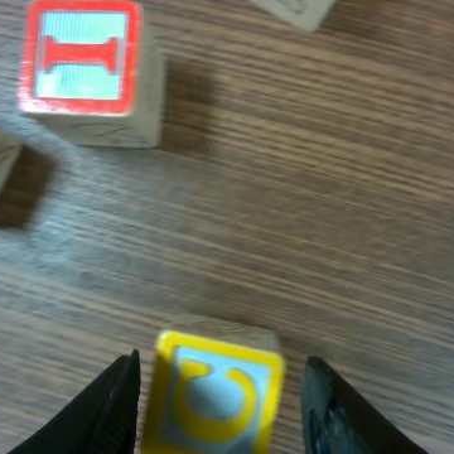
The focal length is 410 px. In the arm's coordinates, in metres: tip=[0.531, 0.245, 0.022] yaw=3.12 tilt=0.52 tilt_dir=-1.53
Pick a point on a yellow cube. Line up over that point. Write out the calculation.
Yellow cube: pixel (217, 384)
Spot straight below the gripper: (219, 375)
Error right in the picture: about -0.001 m
Error up in the picture: about 0.000 m
Picture right, in the arm's axes = (cos(yaw), sin(yaw)) = (cos(3.12), sin(3.12)) = (-1.000, 0.022)
Picture up, in the arm's axes = (-sin(yaw), cos(yaw)) = (-0.022, -1.000)
Move = error right * picture right + error up * picture up = -0.001 * (-1.000, 0.022) + 0.000 * (-0.022, -1.000) = (0.001, 0.000) m
New position = tip + move = (0.531, 0.245) + (0.001, 0.000) = (0.532, 0.245) m
Length of the move = sqrt(0.001^2 + 0.000^2) = 0.001 m
Lined up before the move (within 0.02 m)? 0.001 < 0.02, so yes
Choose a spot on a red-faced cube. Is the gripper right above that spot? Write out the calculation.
Red-faced cube: pixel (91, 92)
Spot straight below the gripper: (219, 375)
Error right in the picture: about -0.032 m
Error up in the picture: about 0.067 m
Picture right, in the arm's axes = (cos(yaw), sin(yaw)) = (cos(3.12), sin(3.12)) = (-1.000, 0.022)
Picture up, in the arm's axes = (-sin(yaw), cos(yaw)) = (-0.022, -1.000)
Move = error right * picture right + error up * picture up = -0.032 * (-1.000, 0.022) + 0.067 * (-0.022, -1.000) = (0.031, -0.068) m
New position = tip + move = (0.531, 0.245) + (0.031, -0.068) = (0.562, 0.177) m
Length of the move = sqrt(0.031^2 + (-0.068)^2) = 0.075 m
Lined up (within 0.02 m)? 0.075 >= 0.02, so no
